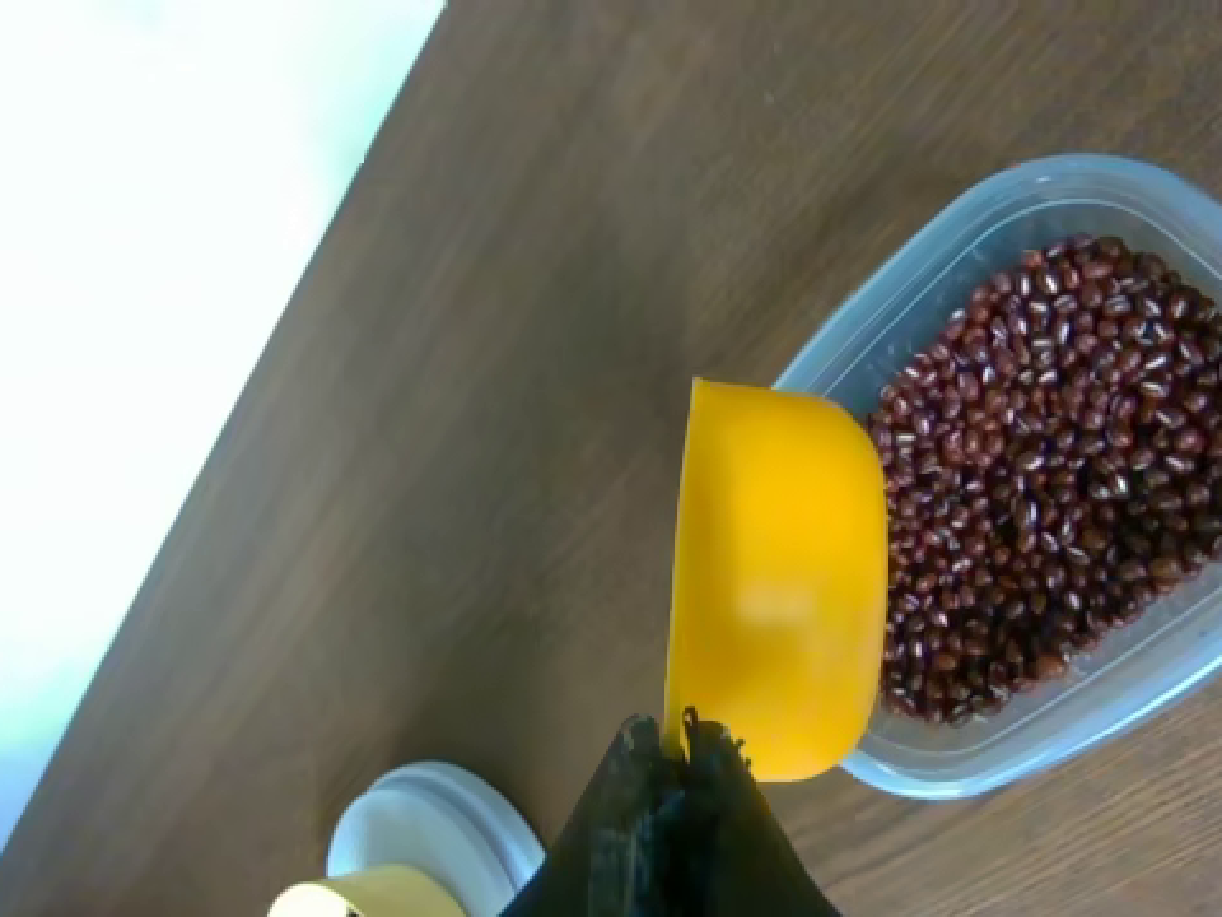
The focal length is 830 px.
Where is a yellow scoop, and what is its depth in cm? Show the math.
Location: (782, 518)
Endpoints: (765, 777), (794, 396)
Span in pixels = √((794 − 765)² + (777 − 396)²) = 382 px
Actual span ≈ 5.7 cm
Depth = focal length × actual span / span in pixels = 830 × 5.7 / 382 = 12.4 cm
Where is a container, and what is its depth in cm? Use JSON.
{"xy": [1106, 194], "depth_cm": 18.5}
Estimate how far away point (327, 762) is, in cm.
49.0
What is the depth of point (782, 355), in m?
0.31
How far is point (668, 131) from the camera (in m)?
0.34
